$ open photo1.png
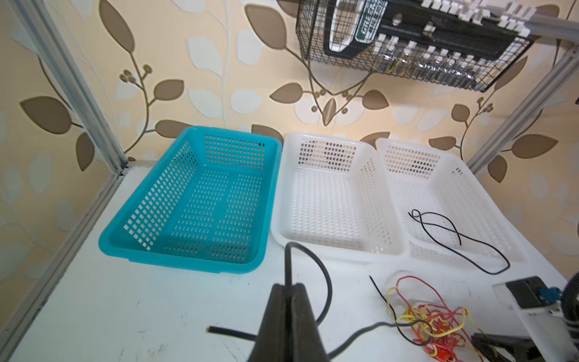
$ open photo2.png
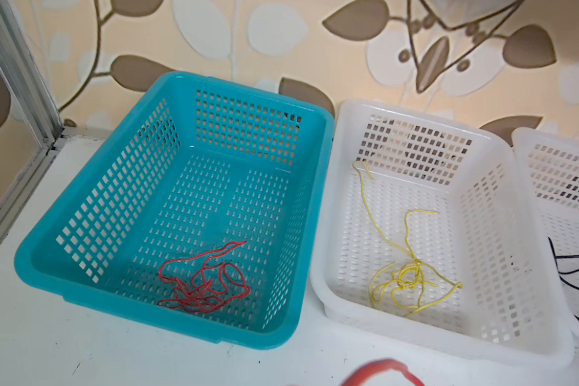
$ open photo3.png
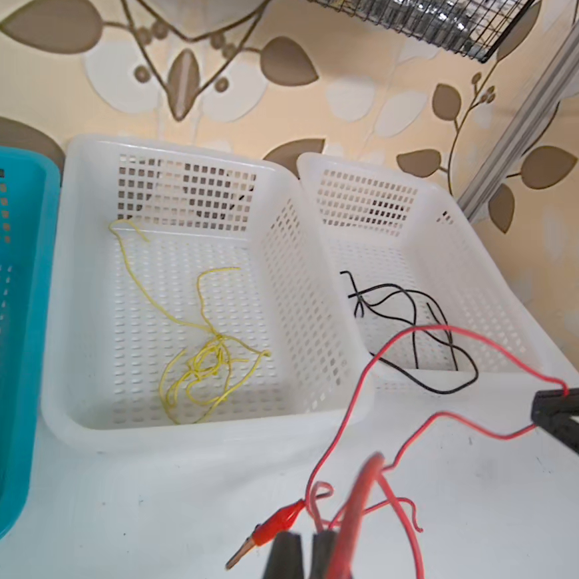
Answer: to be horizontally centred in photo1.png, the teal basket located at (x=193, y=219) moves right.
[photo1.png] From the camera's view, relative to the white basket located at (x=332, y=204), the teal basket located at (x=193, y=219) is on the left.
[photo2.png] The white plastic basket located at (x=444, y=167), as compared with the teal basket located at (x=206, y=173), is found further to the right in the image.
